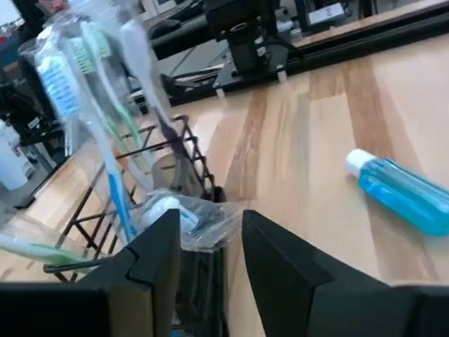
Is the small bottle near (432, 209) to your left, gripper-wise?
No.
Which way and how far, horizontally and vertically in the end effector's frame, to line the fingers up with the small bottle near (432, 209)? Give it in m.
0.15 metres right / 0.04 metres down.
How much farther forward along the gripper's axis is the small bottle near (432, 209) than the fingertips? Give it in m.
Approximately 0.08 metres.
